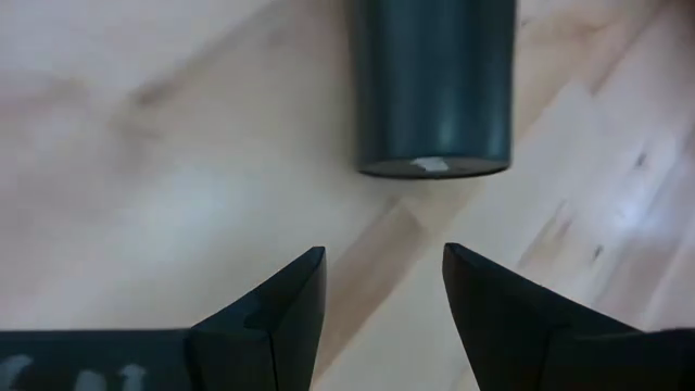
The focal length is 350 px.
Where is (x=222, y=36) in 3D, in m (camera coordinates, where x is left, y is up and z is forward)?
(0.056, 0.071, 0.152)

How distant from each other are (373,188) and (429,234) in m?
0.04

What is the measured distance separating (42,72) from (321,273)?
0.424ft

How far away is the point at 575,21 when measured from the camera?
231mm

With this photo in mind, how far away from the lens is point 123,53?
0.14 m

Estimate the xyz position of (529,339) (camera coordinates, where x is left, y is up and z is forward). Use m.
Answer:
(-0.032, -0.025, 0.063)

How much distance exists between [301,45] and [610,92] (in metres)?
0.21

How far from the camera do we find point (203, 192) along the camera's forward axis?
5.53 inches

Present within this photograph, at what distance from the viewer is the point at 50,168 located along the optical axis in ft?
0.41

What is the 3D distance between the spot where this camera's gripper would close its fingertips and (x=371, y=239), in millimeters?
52

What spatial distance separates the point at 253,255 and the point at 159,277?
1.38 inches

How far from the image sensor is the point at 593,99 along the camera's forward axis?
0.23m

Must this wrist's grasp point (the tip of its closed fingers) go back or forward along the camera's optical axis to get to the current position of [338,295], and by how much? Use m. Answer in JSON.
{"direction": "forward", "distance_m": 0.043}

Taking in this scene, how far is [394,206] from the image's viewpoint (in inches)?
6.61

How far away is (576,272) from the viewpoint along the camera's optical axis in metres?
0.20

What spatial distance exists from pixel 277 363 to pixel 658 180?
0.930 ft

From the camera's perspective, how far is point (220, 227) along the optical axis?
141 millimetres

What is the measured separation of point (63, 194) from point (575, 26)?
0.29m

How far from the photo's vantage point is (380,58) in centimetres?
12.1

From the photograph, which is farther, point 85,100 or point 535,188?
point 535,188

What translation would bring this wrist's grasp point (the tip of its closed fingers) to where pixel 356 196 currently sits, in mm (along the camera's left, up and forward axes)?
(7, 21, 53)

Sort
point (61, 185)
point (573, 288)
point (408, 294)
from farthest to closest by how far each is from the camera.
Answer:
1. point (573, 288)
2. point (408, 294)
3. point (61, 185)

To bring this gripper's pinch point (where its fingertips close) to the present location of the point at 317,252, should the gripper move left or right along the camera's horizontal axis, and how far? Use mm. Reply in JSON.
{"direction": "left", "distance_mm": 20}

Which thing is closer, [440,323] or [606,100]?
[440,323]

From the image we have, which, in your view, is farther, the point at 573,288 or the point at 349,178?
the point at 573,288

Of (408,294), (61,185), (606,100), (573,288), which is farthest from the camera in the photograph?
(606,100)

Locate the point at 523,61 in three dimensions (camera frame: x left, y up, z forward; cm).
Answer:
(-10.4, 8.3, 21.0)
